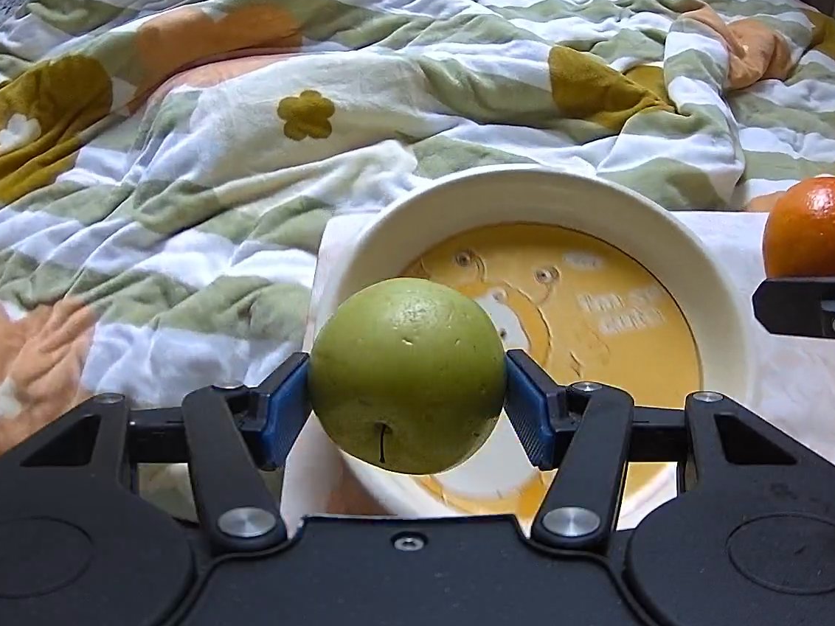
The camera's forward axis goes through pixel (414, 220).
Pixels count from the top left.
I need the 3D location of the green apple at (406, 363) in the camera's coordinate frame (x forward, y right, z up). What is it in inches?
[4.7, 0.0, -1.1]
